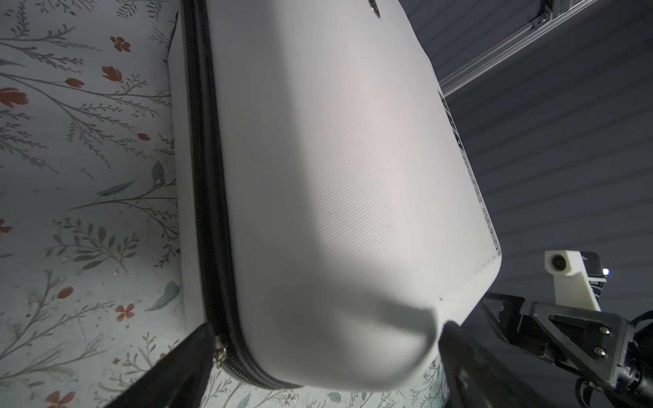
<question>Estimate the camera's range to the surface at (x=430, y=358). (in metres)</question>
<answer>About 0.097 m.</answer>
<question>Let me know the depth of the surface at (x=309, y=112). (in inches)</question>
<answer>Somewhere near 3.5 in.</answer>
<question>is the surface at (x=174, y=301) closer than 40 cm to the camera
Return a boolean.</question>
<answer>True</answer>
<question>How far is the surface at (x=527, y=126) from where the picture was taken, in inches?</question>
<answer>It's 23.9 in away.</answer>
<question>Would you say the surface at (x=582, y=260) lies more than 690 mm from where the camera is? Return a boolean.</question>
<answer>False</answer>
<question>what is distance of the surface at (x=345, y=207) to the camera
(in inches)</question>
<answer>Its depth is about 3.3 in.</answer>
